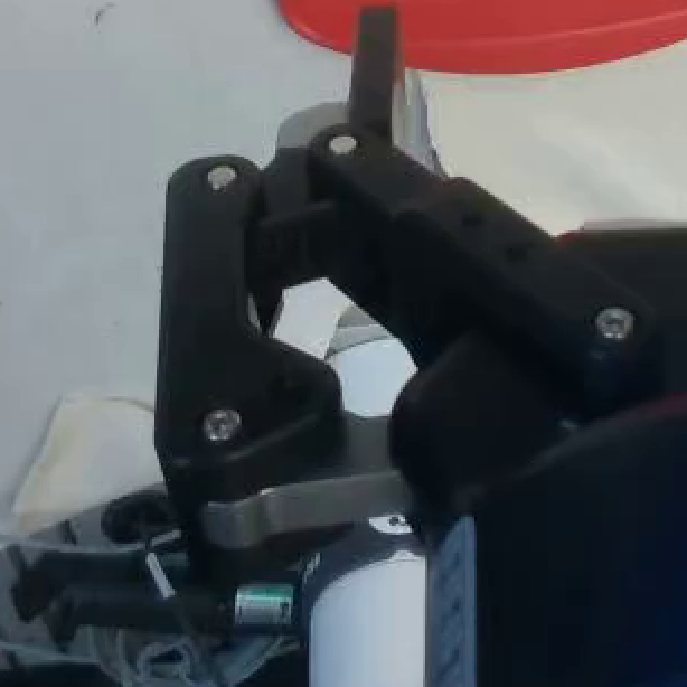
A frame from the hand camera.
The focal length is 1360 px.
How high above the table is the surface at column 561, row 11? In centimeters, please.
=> ~0.0 cm
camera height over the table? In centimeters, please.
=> ~55.8 cm
